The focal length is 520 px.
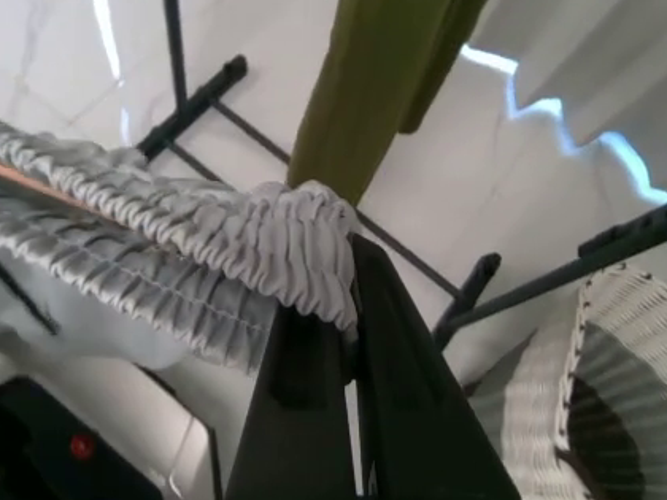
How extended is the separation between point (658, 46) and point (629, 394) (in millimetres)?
681

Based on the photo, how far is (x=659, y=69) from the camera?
1090mm

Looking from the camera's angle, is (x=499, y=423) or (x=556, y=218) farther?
(x=556, y=218)

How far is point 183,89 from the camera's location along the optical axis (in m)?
1.012

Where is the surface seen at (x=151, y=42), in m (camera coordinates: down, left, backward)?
(-0.484, 0.424, -1.170)

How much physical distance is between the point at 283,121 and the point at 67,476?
2.760ft

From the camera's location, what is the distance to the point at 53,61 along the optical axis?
1.100 metres

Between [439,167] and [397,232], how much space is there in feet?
0.671

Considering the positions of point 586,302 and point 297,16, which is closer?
point 586,302

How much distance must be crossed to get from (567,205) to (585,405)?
501 millimetres

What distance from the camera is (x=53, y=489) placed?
64.9cm

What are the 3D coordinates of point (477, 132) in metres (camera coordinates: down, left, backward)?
(-0.285, -0.345, -1.285)

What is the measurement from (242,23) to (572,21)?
737 mm

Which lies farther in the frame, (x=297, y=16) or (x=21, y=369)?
(x=297, y=16)

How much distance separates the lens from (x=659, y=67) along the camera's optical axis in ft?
3.566

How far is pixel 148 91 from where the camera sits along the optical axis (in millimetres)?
1131

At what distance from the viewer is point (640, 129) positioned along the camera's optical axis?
49.20 inches

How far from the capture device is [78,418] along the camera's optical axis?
2.171ft

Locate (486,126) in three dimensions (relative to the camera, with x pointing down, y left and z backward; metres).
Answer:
(-0.303, -0.371, -1.296)

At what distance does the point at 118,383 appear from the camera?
2.261 feet

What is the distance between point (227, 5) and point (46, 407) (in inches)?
40.01
